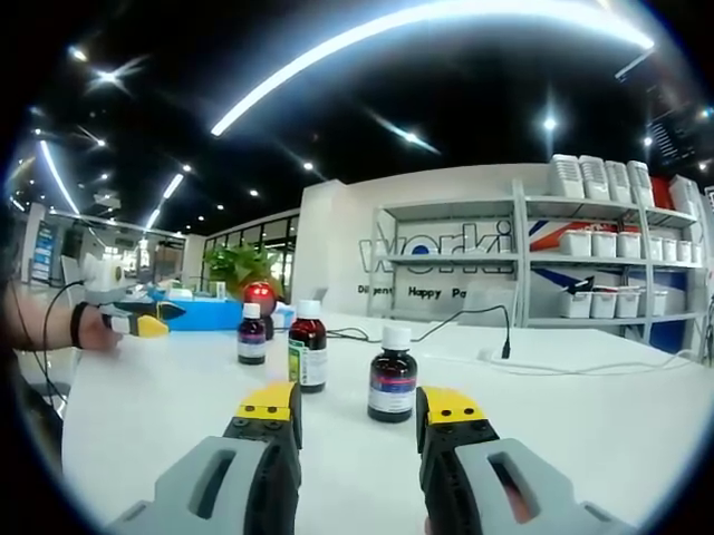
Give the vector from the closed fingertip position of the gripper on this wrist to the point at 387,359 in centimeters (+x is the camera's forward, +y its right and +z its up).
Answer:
(8.8, 0.9, -2.6)

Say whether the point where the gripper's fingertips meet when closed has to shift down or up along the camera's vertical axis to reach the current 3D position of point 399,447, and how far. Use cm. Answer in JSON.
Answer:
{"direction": "down", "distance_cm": 8.9}

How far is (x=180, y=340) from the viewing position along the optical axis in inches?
14.24

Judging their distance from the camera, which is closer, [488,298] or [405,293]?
[488,298]

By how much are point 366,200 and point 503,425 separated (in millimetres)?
3298

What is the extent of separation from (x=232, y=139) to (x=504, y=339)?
3.72 metres

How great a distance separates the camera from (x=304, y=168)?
3403 mm

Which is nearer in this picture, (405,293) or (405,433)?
(405,433)

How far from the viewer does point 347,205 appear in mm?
3414

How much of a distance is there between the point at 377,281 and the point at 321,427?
274.6 cm

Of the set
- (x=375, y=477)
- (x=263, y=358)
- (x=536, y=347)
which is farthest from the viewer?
(x=536, y=347)

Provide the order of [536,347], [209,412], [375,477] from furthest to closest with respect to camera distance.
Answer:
[536,347] → [209,412] → [375,477]

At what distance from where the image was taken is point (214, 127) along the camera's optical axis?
1.88 m

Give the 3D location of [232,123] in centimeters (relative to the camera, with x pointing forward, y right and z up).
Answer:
(187.1, -145.0, 164.7)

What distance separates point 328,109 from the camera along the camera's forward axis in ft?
7.27

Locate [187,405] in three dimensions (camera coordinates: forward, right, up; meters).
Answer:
(0.159, -0.179, -0.131)

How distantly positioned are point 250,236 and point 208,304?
5.27m

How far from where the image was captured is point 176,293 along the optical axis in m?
0.47

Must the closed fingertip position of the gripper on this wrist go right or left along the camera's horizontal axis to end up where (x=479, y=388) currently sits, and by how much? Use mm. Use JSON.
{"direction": "right", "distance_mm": 149}

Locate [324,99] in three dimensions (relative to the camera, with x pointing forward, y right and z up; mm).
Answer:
(2054, -464, 1928)

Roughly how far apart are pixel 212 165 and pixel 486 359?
4431mm

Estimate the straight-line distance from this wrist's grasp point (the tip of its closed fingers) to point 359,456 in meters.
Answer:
0.09

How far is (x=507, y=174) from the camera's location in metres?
2.33

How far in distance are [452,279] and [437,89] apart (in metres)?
2.11

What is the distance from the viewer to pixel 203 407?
16.7cm

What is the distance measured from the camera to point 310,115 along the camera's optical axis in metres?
2.30

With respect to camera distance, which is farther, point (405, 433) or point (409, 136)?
point (409, 136)
